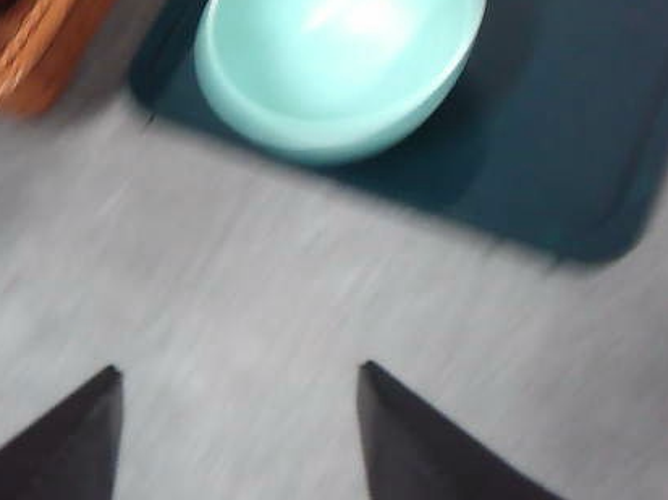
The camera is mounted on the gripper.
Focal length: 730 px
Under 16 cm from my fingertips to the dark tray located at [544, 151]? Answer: no
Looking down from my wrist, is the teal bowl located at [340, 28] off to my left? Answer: no
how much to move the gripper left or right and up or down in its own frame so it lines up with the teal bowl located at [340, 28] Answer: 2.1 in right, 1.0 in up
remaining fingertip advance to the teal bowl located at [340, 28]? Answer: about 10.8 in
